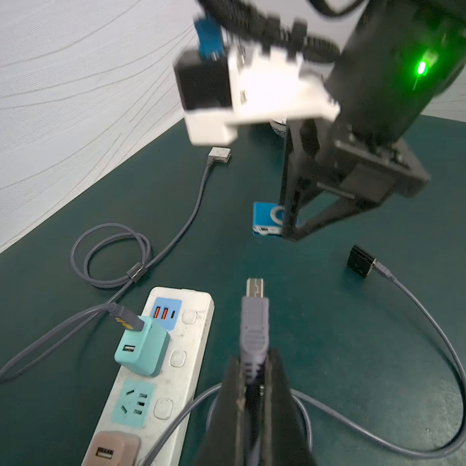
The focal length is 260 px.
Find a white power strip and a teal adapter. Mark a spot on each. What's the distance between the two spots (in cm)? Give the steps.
White power strip: pixel (172, 385), depth ~ 25.3 cm
Teal adapter: pixel (141, 350), depth ~ 23.2 cm
Gap in the image plane ~ 4.7 cm
Depth gap = 25.3 - 23.2 = 2.1 cm
Total distance = sqrt(gap in the image plane**2 + depth gap**2) = sqrt(4.7**2 + 2.1**2) = 5.1 cm
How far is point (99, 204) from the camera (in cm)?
48.1
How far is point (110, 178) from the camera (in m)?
0.527
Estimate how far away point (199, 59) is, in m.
0.126
